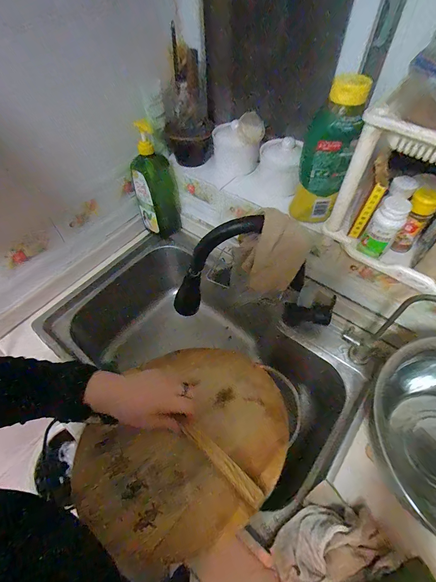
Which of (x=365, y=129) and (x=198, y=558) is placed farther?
(x=198, y=558)

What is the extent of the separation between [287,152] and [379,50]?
205 millimetres

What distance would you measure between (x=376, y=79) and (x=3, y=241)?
74.2 centimetres

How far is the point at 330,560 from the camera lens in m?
0.40

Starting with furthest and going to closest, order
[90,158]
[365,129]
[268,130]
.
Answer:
[90,158]
[268,130]
[365,129]

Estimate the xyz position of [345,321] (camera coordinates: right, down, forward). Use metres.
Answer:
(0.285, 0.068, 0.637)

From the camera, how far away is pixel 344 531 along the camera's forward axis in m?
0.41

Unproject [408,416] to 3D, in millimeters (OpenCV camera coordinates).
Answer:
(330, 218, 495)

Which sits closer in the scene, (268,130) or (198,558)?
(198,558)

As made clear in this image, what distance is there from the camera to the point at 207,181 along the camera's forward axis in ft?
2.25

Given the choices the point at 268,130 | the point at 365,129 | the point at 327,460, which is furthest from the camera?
the point at 268,130

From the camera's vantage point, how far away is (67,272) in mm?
717

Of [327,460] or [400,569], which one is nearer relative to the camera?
[400,569]

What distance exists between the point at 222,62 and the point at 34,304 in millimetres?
694

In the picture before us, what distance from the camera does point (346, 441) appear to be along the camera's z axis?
0.52 meters

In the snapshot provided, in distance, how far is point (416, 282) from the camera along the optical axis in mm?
467

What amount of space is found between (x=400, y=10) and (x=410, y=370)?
1.821ft

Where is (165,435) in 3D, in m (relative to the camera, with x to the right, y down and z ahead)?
(-0.077, 0.213, 0.421)

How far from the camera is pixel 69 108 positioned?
53.3cm

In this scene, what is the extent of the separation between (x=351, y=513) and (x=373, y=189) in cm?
51.1

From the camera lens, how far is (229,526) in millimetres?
440

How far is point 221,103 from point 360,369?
2.259 ft

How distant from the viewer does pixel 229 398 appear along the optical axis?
44.9cm
